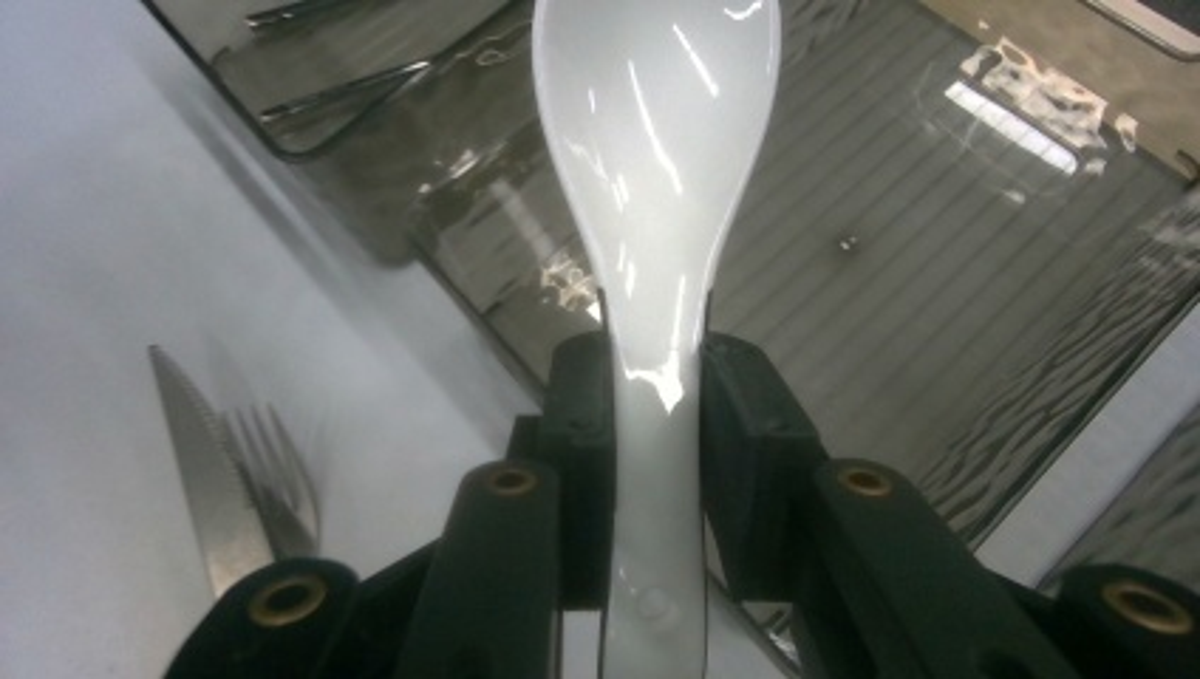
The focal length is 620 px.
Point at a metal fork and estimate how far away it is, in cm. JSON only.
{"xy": [264, 454], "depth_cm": 22.3}
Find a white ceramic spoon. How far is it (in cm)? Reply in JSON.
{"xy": [655, 69], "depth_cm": 8.6}
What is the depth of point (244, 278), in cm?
24.9
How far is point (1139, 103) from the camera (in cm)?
24.1
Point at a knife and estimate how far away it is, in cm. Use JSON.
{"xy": [230, 533], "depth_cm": 19.9}
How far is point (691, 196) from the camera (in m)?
0.088
